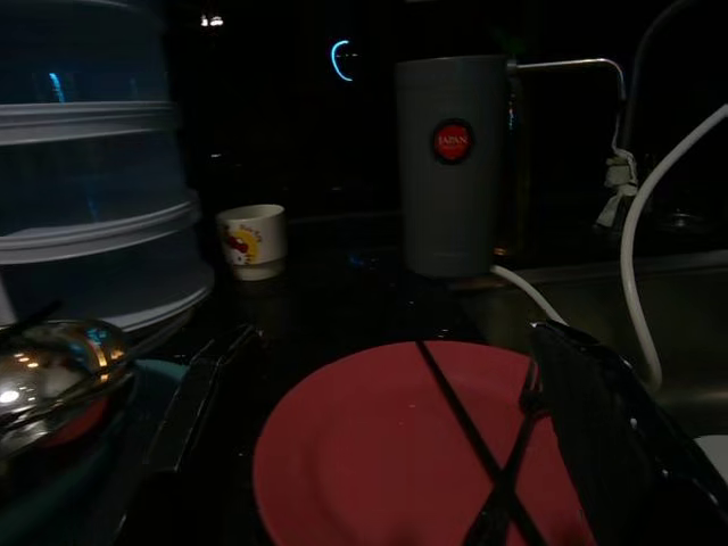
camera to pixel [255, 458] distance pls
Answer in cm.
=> 25.7 centimetres
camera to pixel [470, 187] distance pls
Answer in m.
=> 0.511 metres
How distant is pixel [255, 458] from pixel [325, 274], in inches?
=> 13.8 inches
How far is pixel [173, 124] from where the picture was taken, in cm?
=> 48.7 centimetres
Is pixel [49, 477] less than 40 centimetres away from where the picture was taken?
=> yep
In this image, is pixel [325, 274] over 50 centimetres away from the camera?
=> yep
